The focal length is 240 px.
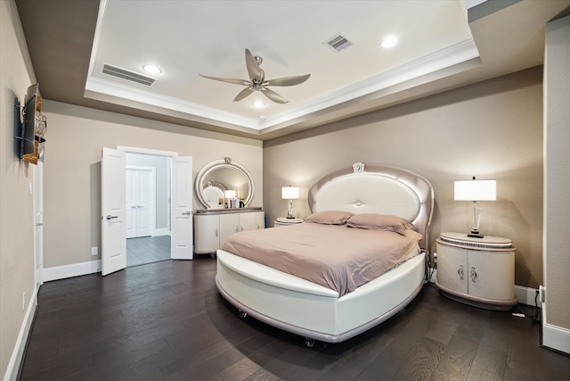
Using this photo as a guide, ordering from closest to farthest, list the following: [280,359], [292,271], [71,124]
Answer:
[280,359] → [292,271] → [71,124]

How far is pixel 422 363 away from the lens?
5.94 feet

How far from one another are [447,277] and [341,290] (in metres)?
1.74

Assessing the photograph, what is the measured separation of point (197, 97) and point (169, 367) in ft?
12.9

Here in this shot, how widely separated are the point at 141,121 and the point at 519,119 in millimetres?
5640

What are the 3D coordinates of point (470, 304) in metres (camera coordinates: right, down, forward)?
(2.09, 1.28, 2.75)

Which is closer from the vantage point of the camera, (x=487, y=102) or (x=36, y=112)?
(x=36, y=112)

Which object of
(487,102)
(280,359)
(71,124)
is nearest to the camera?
(280,359)

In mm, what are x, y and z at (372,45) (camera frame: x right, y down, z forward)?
(1014, -1668, 2830)

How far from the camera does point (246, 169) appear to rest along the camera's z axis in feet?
19.8

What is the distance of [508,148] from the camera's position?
291 cm

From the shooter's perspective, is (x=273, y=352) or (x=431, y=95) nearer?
(x=273, y=352)

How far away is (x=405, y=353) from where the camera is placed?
1.92 meters

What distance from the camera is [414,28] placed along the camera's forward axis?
8.34 ft

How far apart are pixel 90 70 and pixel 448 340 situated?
509cm

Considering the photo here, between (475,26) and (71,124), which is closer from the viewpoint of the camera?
(475,26)

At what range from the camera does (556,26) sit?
1.97m

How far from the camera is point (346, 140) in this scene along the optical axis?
182 inches

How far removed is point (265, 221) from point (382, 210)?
321 centimetres

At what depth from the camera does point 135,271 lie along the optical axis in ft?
13.2

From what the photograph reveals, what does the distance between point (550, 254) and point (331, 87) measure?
326 cm

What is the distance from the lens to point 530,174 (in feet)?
9.06

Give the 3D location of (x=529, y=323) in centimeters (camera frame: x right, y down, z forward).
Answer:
(235, 127, 235)
